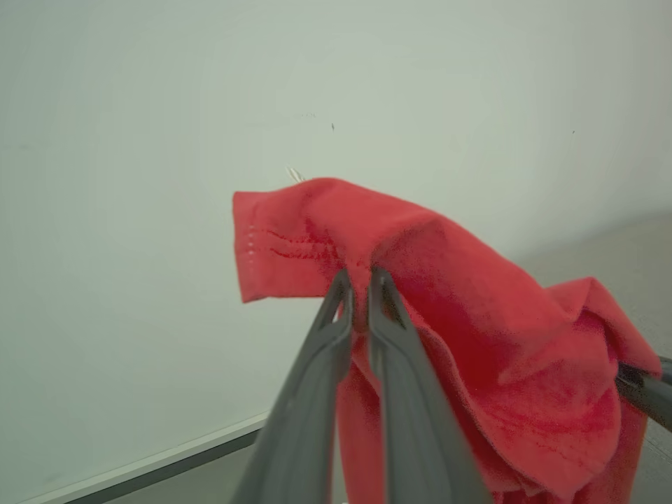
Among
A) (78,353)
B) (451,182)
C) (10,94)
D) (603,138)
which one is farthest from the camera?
(603,138)

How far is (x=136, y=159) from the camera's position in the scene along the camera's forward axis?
426mm

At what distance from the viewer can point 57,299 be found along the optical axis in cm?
44.8

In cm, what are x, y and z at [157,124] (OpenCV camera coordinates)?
(-21.1, -15.2, 42.0)

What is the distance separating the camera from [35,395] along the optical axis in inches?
18.99

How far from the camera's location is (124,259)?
465 mm

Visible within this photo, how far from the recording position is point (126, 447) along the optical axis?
57.8cm

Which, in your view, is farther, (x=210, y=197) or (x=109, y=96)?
(x=210, y=197)

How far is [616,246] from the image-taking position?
66.1 centimetres

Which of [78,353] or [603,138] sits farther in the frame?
[603,138]

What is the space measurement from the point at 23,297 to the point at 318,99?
460 mm

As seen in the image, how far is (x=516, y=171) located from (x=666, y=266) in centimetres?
33.1

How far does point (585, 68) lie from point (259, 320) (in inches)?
31.96

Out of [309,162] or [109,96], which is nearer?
[109,96]

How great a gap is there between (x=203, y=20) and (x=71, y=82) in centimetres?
15.6

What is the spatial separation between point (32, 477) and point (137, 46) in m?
0.663

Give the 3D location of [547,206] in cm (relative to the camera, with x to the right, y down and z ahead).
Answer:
(51.4, -11.2, 79.0)

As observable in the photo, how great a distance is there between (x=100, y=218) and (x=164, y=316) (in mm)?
166

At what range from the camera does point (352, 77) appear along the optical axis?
489mm

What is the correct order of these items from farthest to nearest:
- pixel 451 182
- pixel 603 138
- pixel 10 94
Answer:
pixel 603 138 → pixel 451 182 → pixel 10 94

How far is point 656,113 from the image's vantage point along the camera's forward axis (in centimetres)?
82.1

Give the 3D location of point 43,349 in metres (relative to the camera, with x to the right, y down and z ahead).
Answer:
(-0.397, 0.133, 0.464)

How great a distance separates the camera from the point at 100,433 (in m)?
0.548
